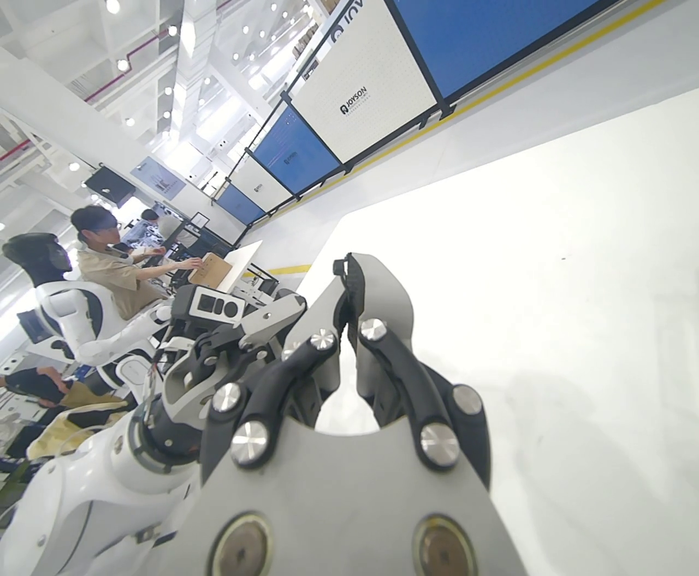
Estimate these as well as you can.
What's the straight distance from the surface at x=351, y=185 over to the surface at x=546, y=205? Looks like 2.54 m.
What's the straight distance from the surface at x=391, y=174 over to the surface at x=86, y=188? Looks like 5.23 m.
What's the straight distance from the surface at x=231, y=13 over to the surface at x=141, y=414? Looks like 5.97 m.
